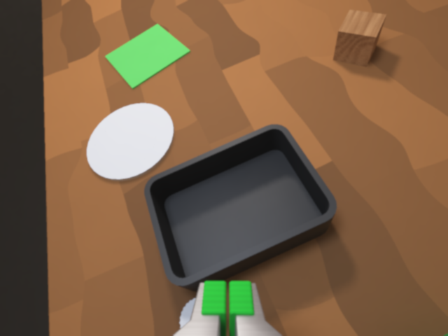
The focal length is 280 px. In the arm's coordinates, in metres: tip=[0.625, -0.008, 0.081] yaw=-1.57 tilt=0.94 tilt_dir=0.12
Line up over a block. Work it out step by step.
Block: at (358, 37)
Spot straight below the gripper: (251, 312)
Error right in the picture: about 0.115 m
Error up in the picture: about 0.230 m
Picture right, in the arm's axes = (cos(yaw), sin(yaw)) = (cos(-1.57), sin(-1.57)) = (0.001, -1.000)
Picture up, in the arm's axes = (-sin(yaw), cos(yaw)) = (1.000, 0.001)
Move = error right * picture right + error up * picture up = 0.115 * (0.001, -1.000) + 0.230 * (1.000, 0.001) = (0.230, -0.115) m
Goal = tip + move = (0.625, -0.008) + (0.230, -0.115) = (0.855, -0.123) m
Distance to move = sqrt(0.230^2 + (-0.115)^2) = 0.257 m
Lined up to begin with (within 0.02 m)? 0.257 >= 0.02, so no
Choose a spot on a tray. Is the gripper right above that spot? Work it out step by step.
Tray: at (236, 207)
Spot straight below the gripper: (251, 312)
Error right in the picture: about -0.008 m
Error up in the picture: about 0.078 m
Picture right, in the arm's axes = (cos(yaw), sin(yaw)) = (cos(-1.57), sin(-1.57)) = (0.001, -1.000)
Picture up, in the arm's axes = (-sin(yaw), cos(yaw)) = (1.000, 0.001)
Move = error right * picture right + error up * picture up = -0.008 * (0.001, -1.000) + 0.078 * (1.000, 0.001) = (0.078, 0.008) m
Goal = tip + move = (0.625, -0.008) + (0.078, 0.008) = (0.703, 0.000) m
Distance to move = sqrt(0.078^2 + 0.008^2) = 0.078 m
Lined up (within 0.02 m)? 0.078 >= 0.02, so no
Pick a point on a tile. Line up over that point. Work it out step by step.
Tile: at (146, 55)
Spot straight below the gripper: (251, 312)
Error right in the picture: about -0.122 m
Error up in the picture: about 0.294 m
Picture right, in the arm's axes = (cos(yaw), sin(yaw)) = (cos(-1.57), sin(-1.57)) = (0.001, -1.000)
Picture up, in the arm's axes = (-sin(yaw), cos(yaw)) = (1.000, 0.001)
Move = error right * picture right + error up * picture up = -0.122 * (0.001, -1.000) + 0.294 * (1.000, 0.001) = (0.294, 0.122) m
Goal = tip + move = (0.625, -0.008) + (0.294, 0.122) = (0.919, 0.114) m
Distance to move = sqrt(0.294^2 + 0.122^2) = 0.318 m
Lined up to begin with (within 0.02 m)? 0.318 >= 0.02, so no
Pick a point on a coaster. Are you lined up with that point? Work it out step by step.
Coaster: at (130, 142)
Spot straight below the gripper: (251, 312)
Error right in the picture: about -0.118 m
Error up in the picture: about 0.157 m
Picture right, in the arm's axes = (cos(yaw), sin(yaw)) = (cos(-1.57), sin(-1.57)) = (0.001, -1.000)
Picture up, in the arm's axes = (-sin(yaw), cos(yaw)) = (1.000, 0.001)
Move = error right * picture right + error up * picture up = -0.118 * (0.001, -1.000) + 0.157 * (1.000, 0.001) = (0.157, 0.118) m
Goal = tip + move = (0.625, -0.008) + (0.157, 0.118) = (0.782, 0.110) m
Distance to move = sqrt(0.157^2 + 0.118^2) = 0.196 m
Lined up (within 0.02 m)? 0.196 >= 0.02, so no
